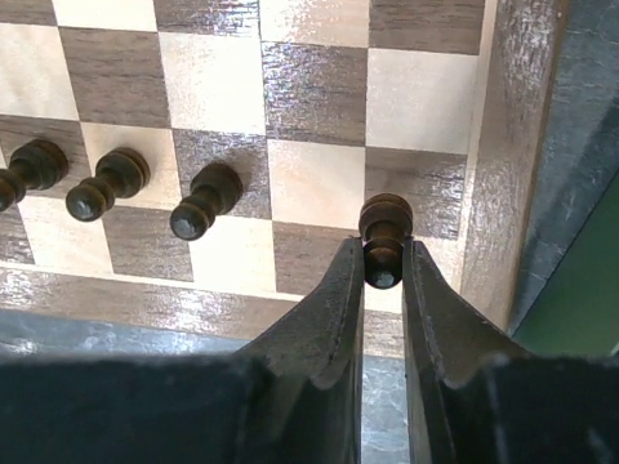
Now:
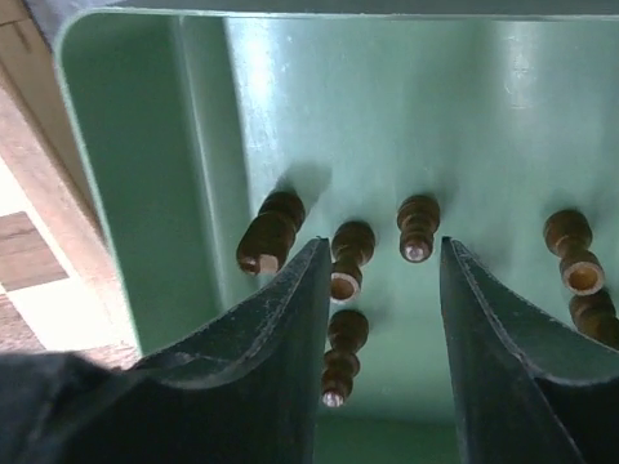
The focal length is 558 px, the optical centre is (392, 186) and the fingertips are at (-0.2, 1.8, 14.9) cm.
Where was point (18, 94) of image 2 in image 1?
[559, 34]
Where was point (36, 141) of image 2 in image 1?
[542, 89]
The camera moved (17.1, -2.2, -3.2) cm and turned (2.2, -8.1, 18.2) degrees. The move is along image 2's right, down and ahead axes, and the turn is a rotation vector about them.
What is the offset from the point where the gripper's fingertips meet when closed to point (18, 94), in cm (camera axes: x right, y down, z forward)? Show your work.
Same point in image 1: (559, 34)
Lens distortion: small
With the camera's turn undone = (559, 34) rotated by (-2.2, 8.1, -18.2) degrees = (589, -9)
Shift in x = 589 - 18 = 571 px
Pixels from centre = 589 - 392 = 197 px
Depth = (focal length * move right - pixels from centre * move ahead) / shift = (558 * 17.1 - 197 * (-3.2)) / 571 = (9541.8 - (-630.4)) / 571 = 10172.2 / 571 = 17.8 cm
Right of the camera = (x - centre x) * depth / focal length = (18 - 392) * 17.8 / 558 = -11.9 cm
Down from the camera = (y - centre y) * depth / focal length = (94 - 186) * 17.8 / 558 = -2.9 cm
Offset = (right, down, depth) - fingertips = (-11.9, -2.9, 17.8) - (-0.2, 1.8, 14.9) = (-11.7, -4.7, 2.9) cm
Between the fingers? no
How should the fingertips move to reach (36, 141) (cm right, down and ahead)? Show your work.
Same point in image 1: (542, 89)
Lens distortion: small
With the camera's turn undone = (542, 89) rotated by (-2.2, 8.1, -18.2) degrees = (591, 51)
Shift in x = 591 - 36 = 555 px
Pixels from centre = 591 - 392 = 199 px
Depth = (focal length * move right - pixels from centre * move ahead) / shift = (558 * 17.1 - 199 * (-3.2)) / 555 = (9541.8 - (-636.8)) / 555 = 10178.6 / 555 = 18.3 cm
Right of the camera ≈ -11.8 cm
Down from the camera ≈ -1.5 cm
Offset = (right, down, depth) - fingertips = (-11.8, -1.5, 18.3) - (-0.2, 1.8, 14.9) = (-11.6, -3.3, 3.4) cm
Between the fingers? no
